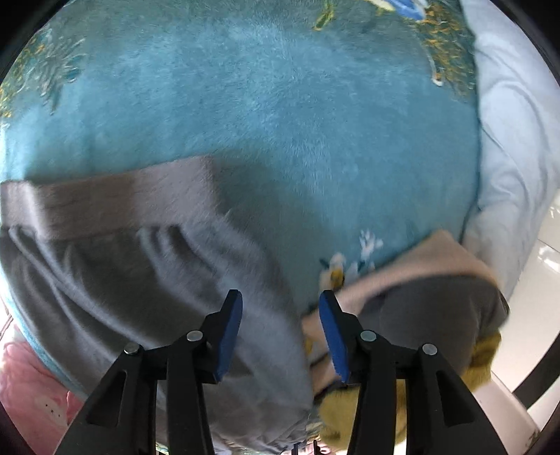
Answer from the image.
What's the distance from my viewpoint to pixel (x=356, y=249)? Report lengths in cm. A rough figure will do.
18 centimeters
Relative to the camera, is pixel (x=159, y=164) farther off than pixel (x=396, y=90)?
No
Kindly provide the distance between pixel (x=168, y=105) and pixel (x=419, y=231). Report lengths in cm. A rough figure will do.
26 centimeters
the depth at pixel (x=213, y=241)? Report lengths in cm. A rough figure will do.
14 centimeters
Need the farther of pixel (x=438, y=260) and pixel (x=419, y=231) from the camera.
Pixel (x=419, y=231)
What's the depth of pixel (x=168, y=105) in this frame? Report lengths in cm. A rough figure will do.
10 centimeters
